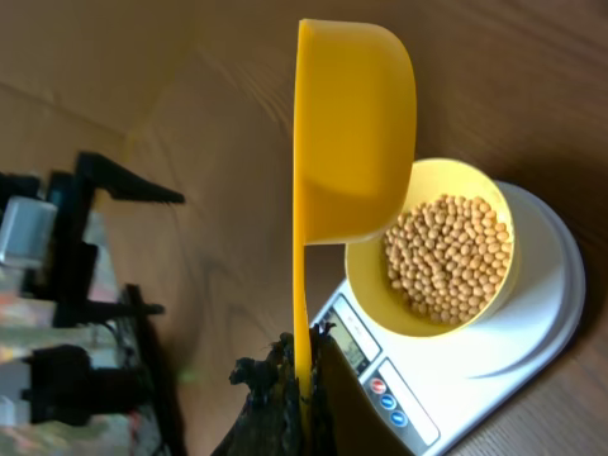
estimated depth of point x=518, y=250 = 23.7 cm
point x=585, y=433 observed depth = 25.2 cm
point x=478, y=209 observed depth = 28.0 cm
point x=272, y=378 depth value = 7.4 cm
nearer the camera, point x=29, y=269 or point x=99, y=164 = point x=29, y=269
distance from camera to point x=84, y=300 = 32.4 cm
measured distance point x=29, y=269 to point x=272, y=378 = 25.9 cm
